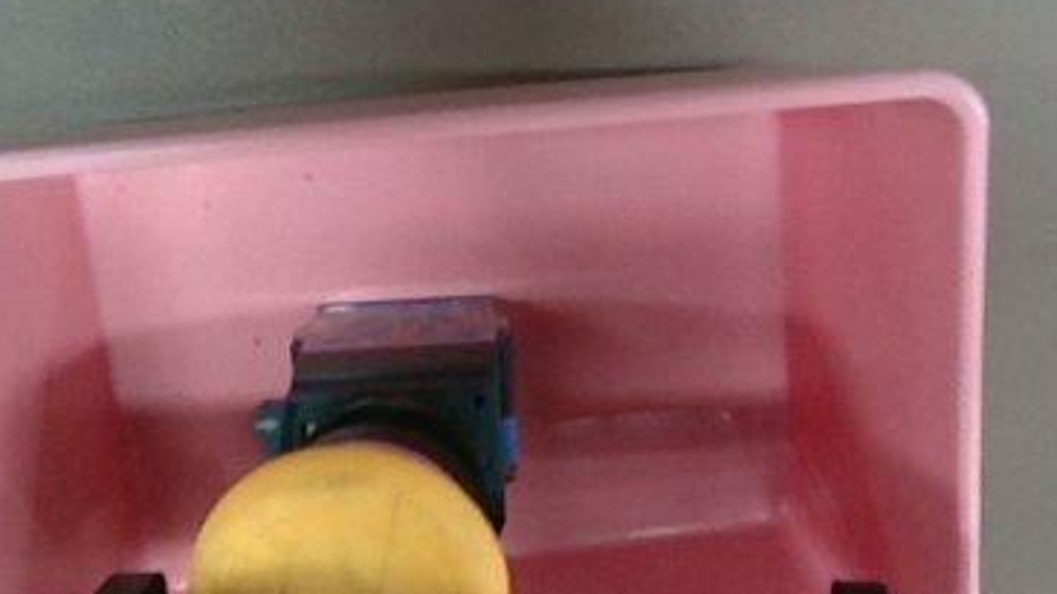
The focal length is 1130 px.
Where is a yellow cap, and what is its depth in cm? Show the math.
Position in the image: (348, 572)
Opposite edges: (192, 592), (508, 592)
Apparent span = 508 − 192 = 316 px
Physical span ≈ 3.8 cm
Depth = focal length × physical span / apparent span = 1130 × 3.8 / 316 = 13.6 cm
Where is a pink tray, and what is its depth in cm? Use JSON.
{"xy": [734, 262], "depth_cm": 21.7}
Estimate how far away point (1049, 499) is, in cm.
23.8
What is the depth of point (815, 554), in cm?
21.9
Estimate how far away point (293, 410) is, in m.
0.163
